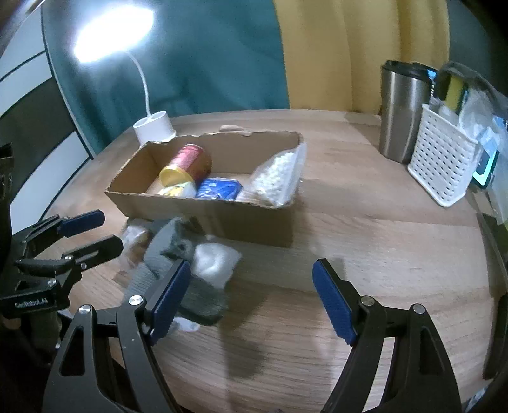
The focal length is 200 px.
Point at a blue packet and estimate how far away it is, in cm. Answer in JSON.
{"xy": [219, 189], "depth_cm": 24.3}
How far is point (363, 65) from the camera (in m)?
0.300
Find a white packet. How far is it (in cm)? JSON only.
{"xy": [214, 264], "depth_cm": 16.5}
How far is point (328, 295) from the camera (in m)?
0.086
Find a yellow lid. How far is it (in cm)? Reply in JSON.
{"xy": [172, 177], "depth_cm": 24.0}
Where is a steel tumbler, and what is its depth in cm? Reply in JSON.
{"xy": [403, 111], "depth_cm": 19.2}
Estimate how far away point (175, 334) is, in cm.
15.2
